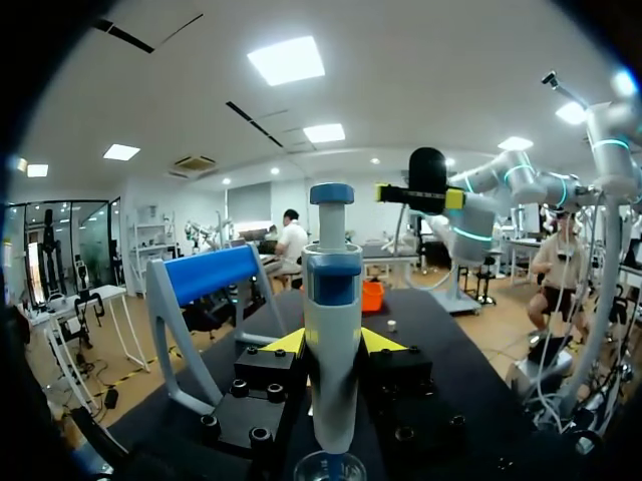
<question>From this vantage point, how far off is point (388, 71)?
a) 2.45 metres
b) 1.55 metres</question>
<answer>b)</answer>
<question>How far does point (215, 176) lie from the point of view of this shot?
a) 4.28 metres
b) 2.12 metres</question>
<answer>a)</answer>
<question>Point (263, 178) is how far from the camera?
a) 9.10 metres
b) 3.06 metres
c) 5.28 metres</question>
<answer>c)</answer>
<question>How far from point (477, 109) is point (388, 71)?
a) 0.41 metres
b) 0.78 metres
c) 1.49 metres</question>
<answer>c)</answer>
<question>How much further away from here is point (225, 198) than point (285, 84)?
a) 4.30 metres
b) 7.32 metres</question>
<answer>a)</answer>
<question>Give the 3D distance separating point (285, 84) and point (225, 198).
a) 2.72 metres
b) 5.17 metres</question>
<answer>b)</answer>
